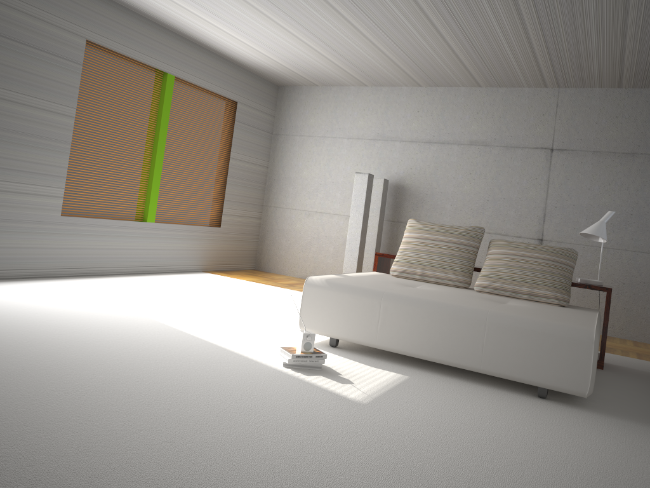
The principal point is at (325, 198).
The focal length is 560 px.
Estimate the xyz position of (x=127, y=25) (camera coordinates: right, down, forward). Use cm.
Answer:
(-231, -203, 657)

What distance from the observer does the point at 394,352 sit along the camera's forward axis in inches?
178

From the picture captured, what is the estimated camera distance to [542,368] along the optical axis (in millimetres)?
3656

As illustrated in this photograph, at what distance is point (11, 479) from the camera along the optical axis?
6.16 feet

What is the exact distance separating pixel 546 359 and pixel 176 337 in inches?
101

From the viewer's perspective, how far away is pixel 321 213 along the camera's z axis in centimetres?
898

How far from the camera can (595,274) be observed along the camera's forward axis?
23.4 ft

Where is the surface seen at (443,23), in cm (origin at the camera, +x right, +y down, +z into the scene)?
(122, -180, 578)

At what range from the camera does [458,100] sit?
26.7 feet

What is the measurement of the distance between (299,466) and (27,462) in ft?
3.28

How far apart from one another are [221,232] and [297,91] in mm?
2686

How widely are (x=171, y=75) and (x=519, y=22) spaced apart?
4292 millimetres

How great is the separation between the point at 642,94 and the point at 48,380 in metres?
7.22

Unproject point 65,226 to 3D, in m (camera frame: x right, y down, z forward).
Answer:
(-2.82, 0.30, 6.09)

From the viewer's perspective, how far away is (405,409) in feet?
10.3

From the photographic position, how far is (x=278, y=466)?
223 cm

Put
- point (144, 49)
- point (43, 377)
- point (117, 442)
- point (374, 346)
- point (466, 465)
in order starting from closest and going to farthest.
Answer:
point (117, 442), point (466, 465), point (43, 377), point (374, 346), point (144, 49)

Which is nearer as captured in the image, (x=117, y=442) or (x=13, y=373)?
(x=117, y=442)

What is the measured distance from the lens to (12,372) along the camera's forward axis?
2.91 m

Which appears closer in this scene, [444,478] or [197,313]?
[444,478]

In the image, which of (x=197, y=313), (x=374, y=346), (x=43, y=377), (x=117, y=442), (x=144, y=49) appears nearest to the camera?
(x=117, y=442)

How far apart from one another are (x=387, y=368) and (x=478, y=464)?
150 cm

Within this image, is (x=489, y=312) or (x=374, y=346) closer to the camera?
(x=489, y=312)
